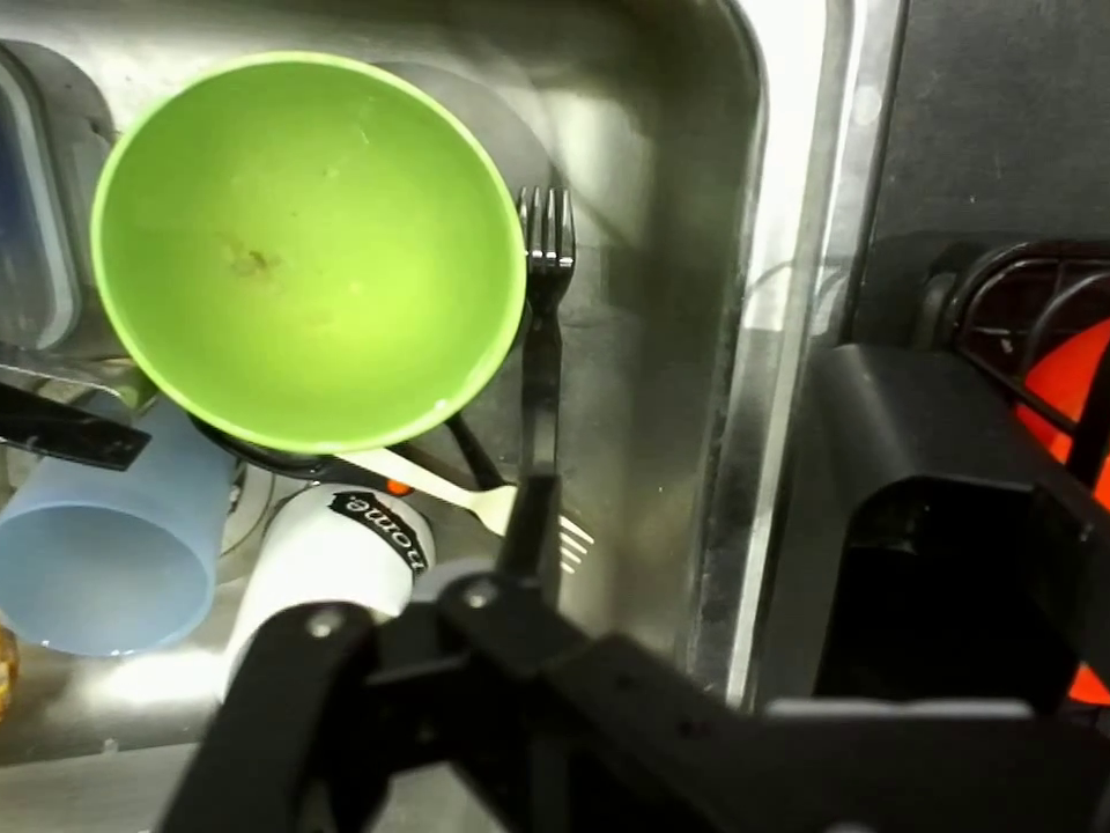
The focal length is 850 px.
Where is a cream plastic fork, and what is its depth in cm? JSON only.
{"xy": [490, 505], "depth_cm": 44.2}
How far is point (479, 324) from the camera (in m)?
0.33
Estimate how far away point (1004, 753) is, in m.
0.09
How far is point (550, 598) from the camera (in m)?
0.14
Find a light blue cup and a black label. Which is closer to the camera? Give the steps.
Light blue cup: at (95, 553), depth ≈ 36.6 cm
Black label: at (356, 505), depth ≈ 40.6 cm
Comparison: 36.6 < 40.6
Closer: light blue cup
